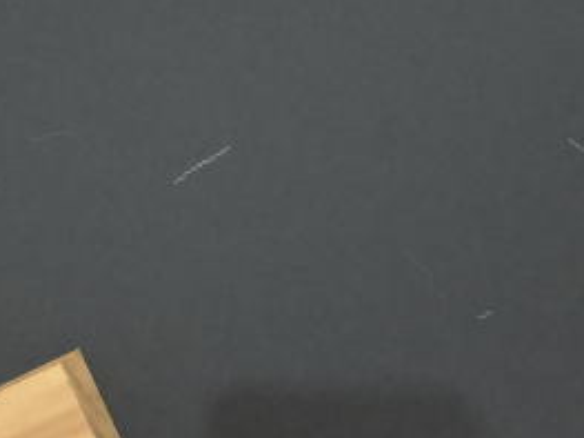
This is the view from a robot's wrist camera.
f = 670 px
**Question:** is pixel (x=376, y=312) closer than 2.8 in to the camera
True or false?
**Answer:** False.

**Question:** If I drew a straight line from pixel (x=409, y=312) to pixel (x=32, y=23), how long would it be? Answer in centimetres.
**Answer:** It comes to 10.6 cm.

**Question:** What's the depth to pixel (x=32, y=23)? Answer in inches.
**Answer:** About 5.7 in from the camera.

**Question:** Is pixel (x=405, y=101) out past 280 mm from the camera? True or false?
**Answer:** False.

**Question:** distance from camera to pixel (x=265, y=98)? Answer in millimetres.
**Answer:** Depth: 152 mm.

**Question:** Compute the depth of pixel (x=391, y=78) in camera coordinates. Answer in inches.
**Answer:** 6.1 in.

